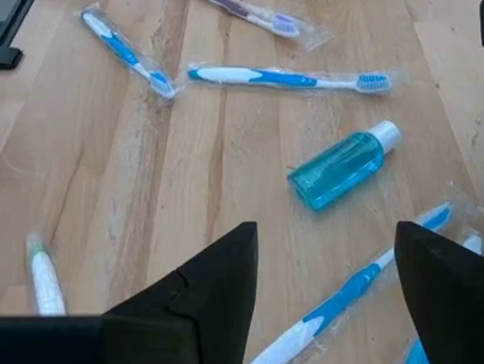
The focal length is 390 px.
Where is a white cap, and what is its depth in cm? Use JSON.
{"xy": [385, 131], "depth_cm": 29.4}
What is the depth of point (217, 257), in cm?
8.1
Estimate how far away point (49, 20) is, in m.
0.425
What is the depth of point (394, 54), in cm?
37.3
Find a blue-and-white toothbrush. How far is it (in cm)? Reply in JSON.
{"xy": [100, 26], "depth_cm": 40.3}
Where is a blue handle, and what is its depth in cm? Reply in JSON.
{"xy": [355, 287], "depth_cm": 24.6}
